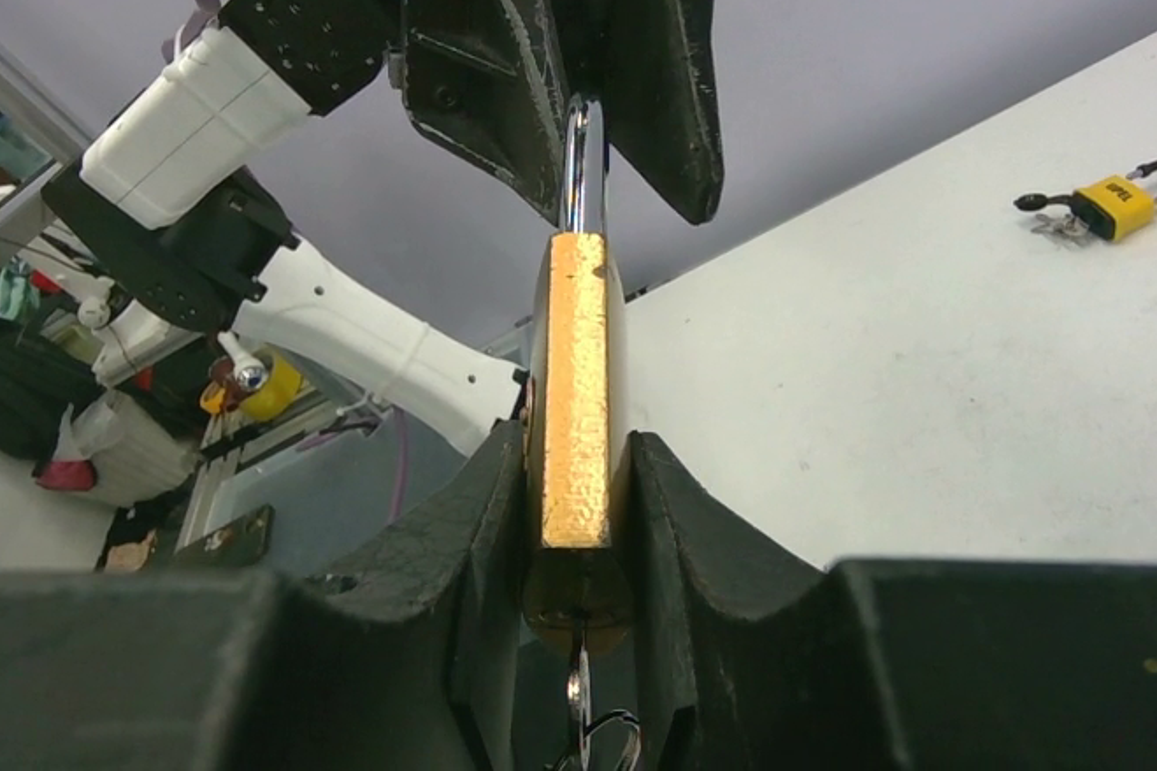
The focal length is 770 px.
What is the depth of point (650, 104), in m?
0.188
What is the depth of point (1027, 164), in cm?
68.2
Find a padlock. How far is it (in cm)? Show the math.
Pixel: (1112, 208)
Edges: (1101, 180), (1117, 241)
Size in pixels = √((1117 − 1101)² + (241 − 180)²) = 63 px
Physical size ≈ 5.1 cm
Depth = focal length × physical size / size in pixels = 770 × 5.1 / 63 = 62.3 cm
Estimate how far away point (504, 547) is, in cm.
10.6
